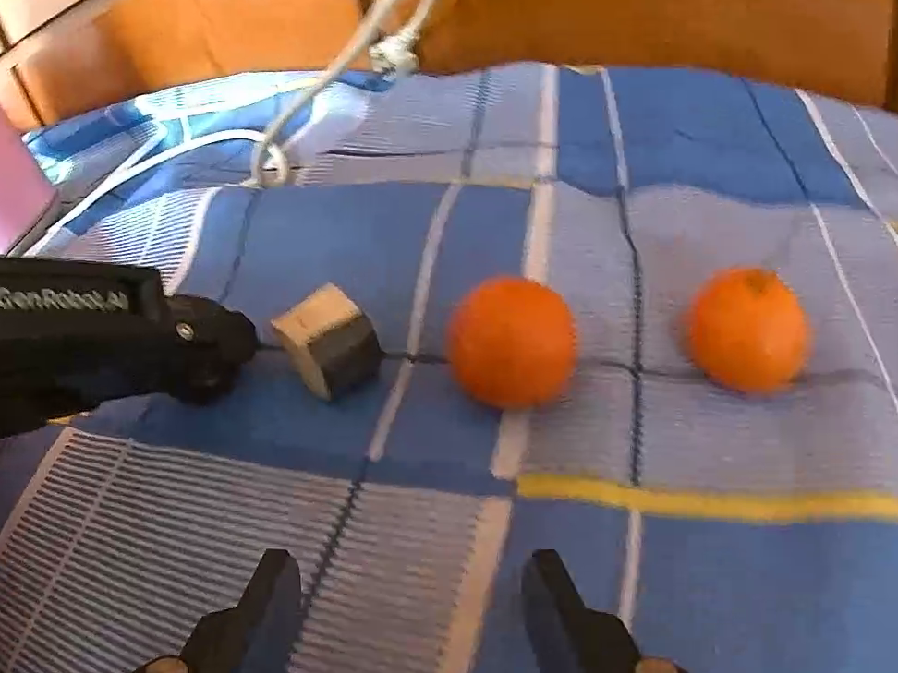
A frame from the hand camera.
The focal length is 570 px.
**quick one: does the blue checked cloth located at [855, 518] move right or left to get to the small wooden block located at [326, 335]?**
left

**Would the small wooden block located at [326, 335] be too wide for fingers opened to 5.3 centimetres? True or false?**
false

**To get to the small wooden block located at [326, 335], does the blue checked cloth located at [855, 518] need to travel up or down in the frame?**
up

